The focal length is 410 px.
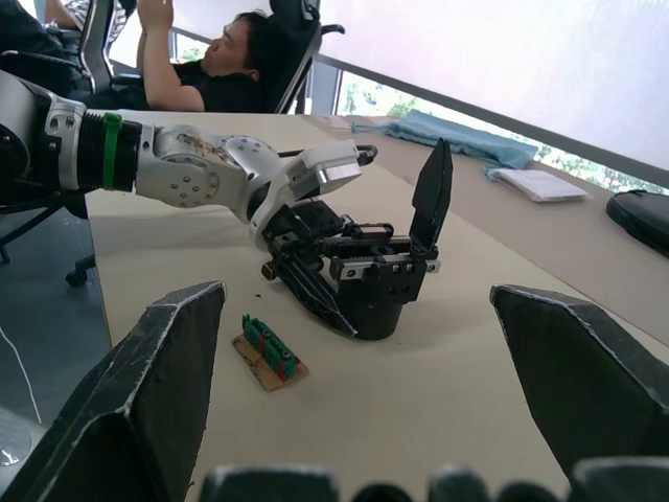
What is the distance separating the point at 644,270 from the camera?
0.453 metres

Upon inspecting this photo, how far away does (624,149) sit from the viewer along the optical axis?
0.830 m

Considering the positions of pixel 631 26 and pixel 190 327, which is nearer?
pixel 190 327

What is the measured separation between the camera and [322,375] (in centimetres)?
25.3

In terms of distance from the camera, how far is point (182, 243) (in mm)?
358

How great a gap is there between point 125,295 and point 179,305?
0.242m

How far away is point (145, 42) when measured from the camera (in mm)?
1111

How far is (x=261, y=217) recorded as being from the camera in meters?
0.312

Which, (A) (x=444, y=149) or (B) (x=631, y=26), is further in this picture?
(B) (x=631, y=26)

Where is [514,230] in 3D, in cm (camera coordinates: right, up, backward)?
(21.4, 2.1, -49.6)

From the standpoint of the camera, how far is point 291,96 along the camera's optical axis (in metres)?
1.250

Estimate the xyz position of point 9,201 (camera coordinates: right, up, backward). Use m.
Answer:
(-0.231, 0.033, -0.287)

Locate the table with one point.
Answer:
(240, 127)

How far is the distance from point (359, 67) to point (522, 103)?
2.150 ft

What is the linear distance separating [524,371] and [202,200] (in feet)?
0.984

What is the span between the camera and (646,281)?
0.429 meters

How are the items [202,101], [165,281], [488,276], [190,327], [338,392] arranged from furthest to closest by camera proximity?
[202,101]
[488,276]
[165,281]
[338,392]
[190,327]

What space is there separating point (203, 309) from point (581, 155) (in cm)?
99.8
